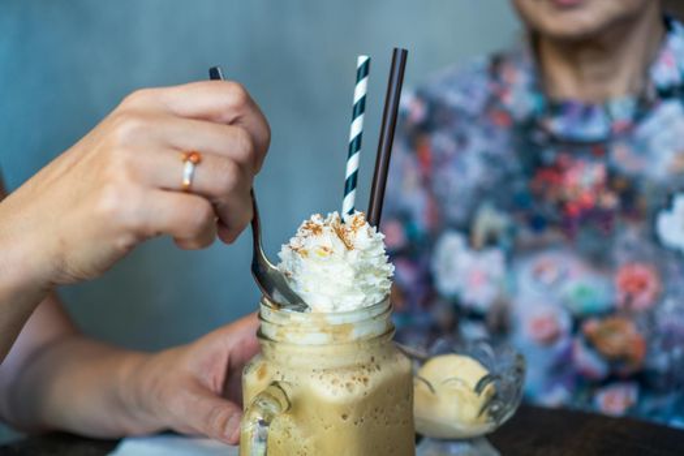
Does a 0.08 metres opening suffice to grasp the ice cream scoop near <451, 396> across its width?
yes
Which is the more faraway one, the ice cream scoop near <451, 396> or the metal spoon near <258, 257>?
the ice cream scoop
